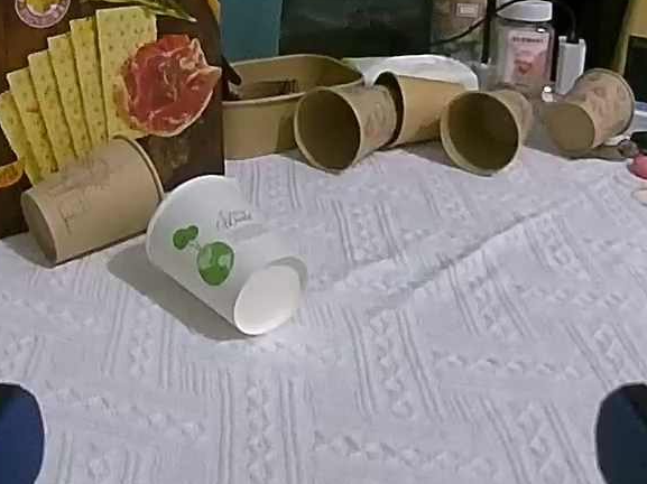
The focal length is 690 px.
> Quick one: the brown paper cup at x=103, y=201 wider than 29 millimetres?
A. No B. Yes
B
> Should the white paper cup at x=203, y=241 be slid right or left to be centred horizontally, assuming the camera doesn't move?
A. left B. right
B
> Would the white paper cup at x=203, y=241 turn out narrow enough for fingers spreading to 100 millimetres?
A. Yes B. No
A
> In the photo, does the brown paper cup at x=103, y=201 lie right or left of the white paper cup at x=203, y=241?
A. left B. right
A
